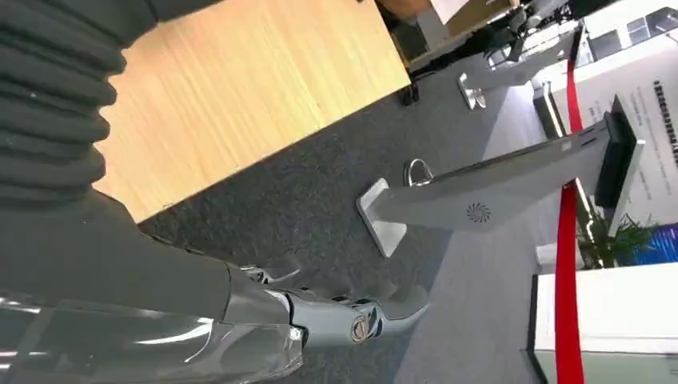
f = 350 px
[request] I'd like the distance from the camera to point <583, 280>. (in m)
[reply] 3.063 m, roughly.
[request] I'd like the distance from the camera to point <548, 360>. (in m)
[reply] 2.673 m, roughly.
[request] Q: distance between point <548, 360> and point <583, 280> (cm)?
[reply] About 85.3 cm apart.
